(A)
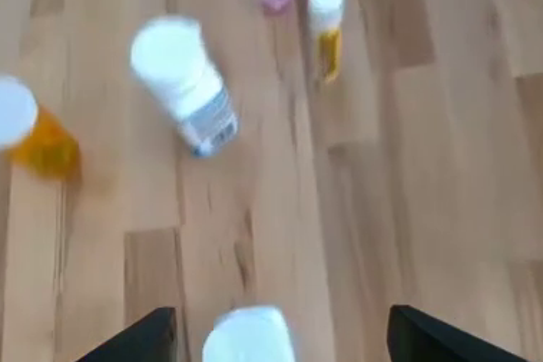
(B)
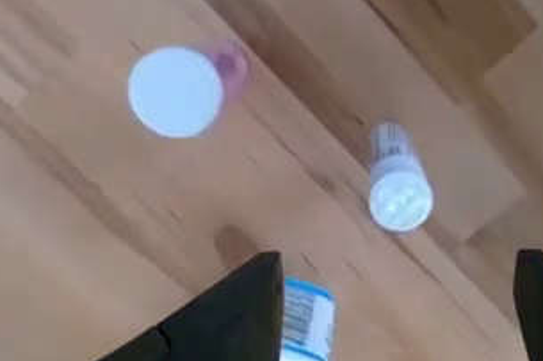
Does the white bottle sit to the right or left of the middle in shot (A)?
left
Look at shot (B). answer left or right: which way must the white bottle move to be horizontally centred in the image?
left
